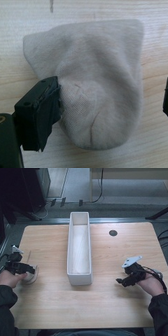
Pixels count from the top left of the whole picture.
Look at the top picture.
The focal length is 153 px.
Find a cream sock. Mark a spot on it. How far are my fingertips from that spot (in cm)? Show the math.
Where the fingertips would meet: at (110, 86), depth ≈ 11.2 cm
Cream sock: at (92, 76), depth ≈ 9.3 cm
Ahead = object depth - fingertip depth = 9.3 - 11.2 = -1.9 cm
Right of the fingertips ≈ -1.3 cm
Down from the fingertips ≈ -0.7 cm
Total distance = √(ahead² + right² + down²) = √((-1.9)² + (-1.3)² + (-0.7)²) = 2.4 cm
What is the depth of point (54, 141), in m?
0.133
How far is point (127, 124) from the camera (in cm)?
9.9
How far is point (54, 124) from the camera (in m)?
0.130
